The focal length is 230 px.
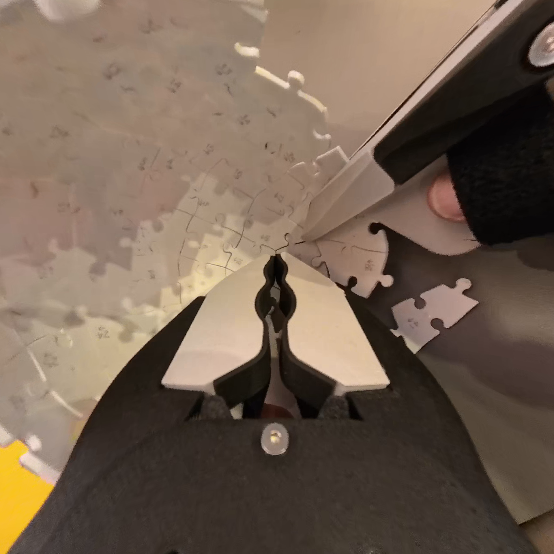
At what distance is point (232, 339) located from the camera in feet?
0.249

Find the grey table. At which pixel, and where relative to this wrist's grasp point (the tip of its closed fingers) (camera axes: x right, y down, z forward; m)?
(479, 419), offset (0.096, 0.078, -0.032)

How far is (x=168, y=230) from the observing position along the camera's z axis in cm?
10.6

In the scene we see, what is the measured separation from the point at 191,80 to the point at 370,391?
0.101 metres

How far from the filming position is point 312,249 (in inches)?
5.35

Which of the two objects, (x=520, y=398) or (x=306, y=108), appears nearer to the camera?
(x=306, y=108)

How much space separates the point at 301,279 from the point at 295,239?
38 mm

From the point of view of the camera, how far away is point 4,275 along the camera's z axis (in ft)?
0.236

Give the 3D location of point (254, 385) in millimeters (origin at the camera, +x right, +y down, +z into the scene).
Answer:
(-7, 34, 72)

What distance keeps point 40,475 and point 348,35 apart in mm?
254

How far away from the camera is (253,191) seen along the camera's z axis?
10.9cm

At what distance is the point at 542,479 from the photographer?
10.2 cm

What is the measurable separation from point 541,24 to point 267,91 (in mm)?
63

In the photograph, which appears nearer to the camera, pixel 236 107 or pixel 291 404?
pixel 236 107

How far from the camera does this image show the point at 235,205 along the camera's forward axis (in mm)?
111

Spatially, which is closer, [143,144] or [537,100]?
[537,100]

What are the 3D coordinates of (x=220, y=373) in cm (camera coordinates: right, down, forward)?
(-1.6, 2.7, 6.5)

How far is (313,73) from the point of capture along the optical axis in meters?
0.149

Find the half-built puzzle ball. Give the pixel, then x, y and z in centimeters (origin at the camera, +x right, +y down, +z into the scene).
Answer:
(150,179), at (-5.0, -3.8, 9.2)
